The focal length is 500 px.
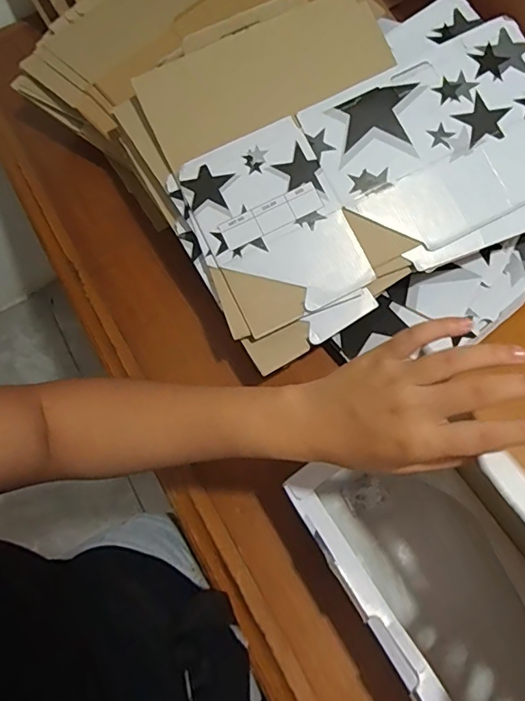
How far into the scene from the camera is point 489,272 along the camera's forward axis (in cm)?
55.4

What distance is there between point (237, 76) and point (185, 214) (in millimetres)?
205

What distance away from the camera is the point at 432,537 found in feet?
1.611

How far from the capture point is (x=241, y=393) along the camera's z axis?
347 millimetres

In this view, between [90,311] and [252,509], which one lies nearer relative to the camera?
[252,509]

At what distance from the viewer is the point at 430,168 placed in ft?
1.642

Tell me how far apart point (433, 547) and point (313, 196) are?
35.5cm

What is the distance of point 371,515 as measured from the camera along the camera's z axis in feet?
1.693

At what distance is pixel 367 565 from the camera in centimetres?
51.1

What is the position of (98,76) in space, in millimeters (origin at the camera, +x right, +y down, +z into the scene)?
(-243, -412, 712)

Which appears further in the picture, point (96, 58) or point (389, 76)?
point (96, 58)

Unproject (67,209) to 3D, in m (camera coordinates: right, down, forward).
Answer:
(-0.267, -0.199, 0.693)

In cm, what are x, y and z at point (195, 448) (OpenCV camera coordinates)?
(-4.1, 5.9, 34.2)

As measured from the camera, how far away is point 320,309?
512 millimetres

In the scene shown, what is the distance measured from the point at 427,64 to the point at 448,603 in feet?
1.743

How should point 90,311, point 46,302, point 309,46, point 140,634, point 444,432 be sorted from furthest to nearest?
point 46,302
point 90,311
point 309,46
point 140,634
point 444,432

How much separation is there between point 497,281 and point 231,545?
396 millimetres

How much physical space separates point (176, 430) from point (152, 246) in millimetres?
388

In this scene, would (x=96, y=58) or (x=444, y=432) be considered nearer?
(x=444, y=432)

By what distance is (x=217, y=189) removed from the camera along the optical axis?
50.8 centimetres

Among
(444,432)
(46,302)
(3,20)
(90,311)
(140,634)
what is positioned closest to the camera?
(444,432)

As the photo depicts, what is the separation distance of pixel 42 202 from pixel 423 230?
1.699 feet

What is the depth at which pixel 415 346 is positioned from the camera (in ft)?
0.975
